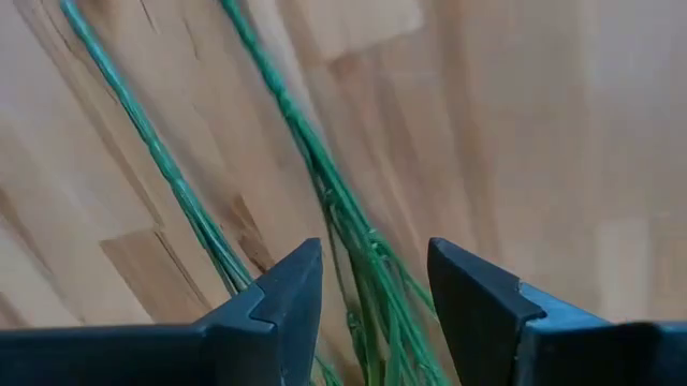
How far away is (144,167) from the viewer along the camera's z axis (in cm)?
15.1

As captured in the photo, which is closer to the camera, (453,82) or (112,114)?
(453,82)

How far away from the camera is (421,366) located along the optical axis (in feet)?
0.561

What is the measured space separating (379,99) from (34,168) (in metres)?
0.163

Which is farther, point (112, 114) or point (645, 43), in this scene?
point (112, 114)

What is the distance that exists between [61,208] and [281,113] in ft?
0.415

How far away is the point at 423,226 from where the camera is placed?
5.57 inches

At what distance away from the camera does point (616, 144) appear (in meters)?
0.117

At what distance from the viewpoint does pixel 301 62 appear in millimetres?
122

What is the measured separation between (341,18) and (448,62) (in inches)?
1.49

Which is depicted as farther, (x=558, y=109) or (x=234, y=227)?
(x=234, y=227)

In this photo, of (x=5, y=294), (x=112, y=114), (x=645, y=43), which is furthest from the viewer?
(x=5, y=294)

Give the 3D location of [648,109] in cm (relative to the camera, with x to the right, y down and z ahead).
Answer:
(9.6, -2.7, 11.2)

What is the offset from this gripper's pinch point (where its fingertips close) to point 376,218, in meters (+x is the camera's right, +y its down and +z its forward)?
(0.000, -0.008, 0.034)

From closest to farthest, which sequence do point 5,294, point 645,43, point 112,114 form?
point 645,43
point 112,114
point 5,294

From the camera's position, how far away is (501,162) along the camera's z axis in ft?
0.413

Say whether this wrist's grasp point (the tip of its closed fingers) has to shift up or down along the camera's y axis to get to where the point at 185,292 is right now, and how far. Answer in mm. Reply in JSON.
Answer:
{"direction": "down", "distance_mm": 33}

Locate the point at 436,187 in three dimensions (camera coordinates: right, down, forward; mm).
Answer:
(33, -2, 134)

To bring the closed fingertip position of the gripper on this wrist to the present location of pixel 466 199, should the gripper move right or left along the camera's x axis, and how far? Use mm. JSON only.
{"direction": "right", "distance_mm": 34}

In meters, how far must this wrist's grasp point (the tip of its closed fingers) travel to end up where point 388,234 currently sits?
0.036

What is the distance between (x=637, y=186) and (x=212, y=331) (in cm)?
14.5

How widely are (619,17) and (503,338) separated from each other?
10.2 cm

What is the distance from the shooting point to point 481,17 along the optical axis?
10.8cm

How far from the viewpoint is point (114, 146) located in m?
0.149

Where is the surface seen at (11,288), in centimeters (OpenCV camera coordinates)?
(-19.6, 5.5, 20.0)

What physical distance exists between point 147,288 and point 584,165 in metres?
0.207

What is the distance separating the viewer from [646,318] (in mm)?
143
